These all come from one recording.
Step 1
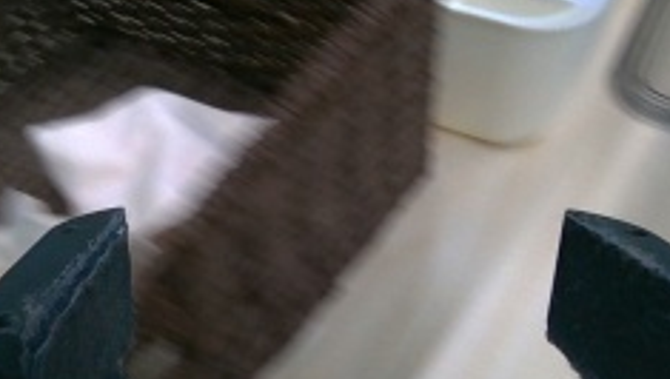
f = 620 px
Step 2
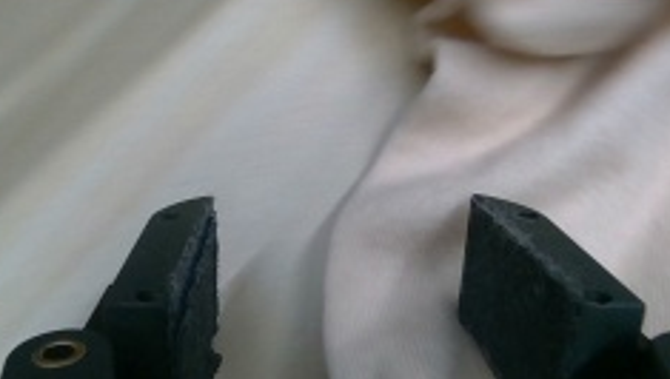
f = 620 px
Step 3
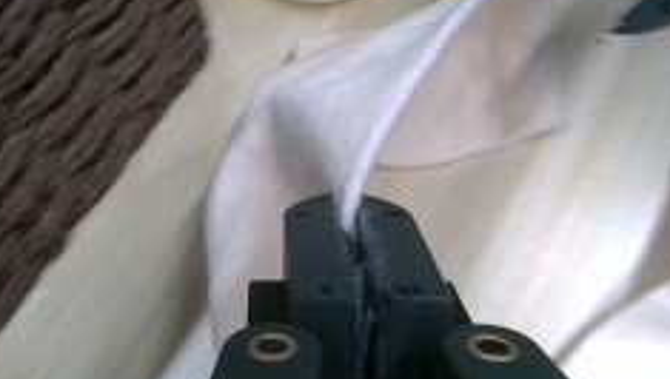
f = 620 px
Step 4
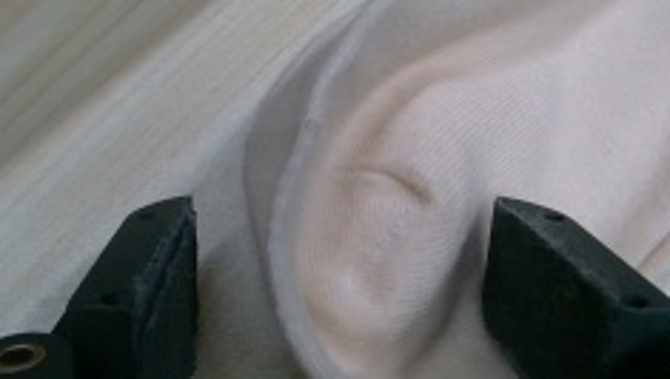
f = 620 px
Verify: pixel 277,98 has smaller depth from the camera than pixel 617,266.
No.

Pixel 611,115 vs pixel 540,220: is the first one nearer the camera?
No.

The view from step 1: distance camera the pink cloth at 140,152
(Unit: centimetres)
That's 26.3 cm.

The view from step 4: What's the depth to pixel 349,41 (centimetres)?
About 10.4 cm from the camera.

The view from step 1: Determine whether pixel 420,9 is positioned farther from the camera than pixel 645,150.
No.

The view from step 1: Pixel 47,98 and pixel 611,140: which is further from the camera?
That's pixel 47,98.

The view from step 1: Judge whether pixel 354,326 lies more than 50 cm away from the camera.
No.

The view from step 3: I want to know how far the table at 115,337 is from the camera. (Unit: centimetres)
16.9 cm from the camera.

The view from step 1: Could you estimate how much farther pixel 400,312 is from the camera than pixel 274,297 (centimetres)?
It's 3.5 cm deeper.

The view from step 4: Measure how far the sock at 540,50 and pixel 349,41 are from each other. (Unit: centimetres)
approx 3.7 cm

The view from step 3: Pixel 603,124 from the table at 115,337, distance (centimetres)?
Close to 15.6 cm.

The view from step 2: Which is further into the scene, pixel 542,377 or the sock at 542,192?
The sock at 542,192 is further away.

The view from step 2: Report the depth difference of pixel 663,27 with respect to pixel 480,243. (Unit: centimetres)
The gap is 2.9 cm.

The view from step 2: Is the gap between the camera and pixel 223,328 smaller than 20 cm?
Yes.

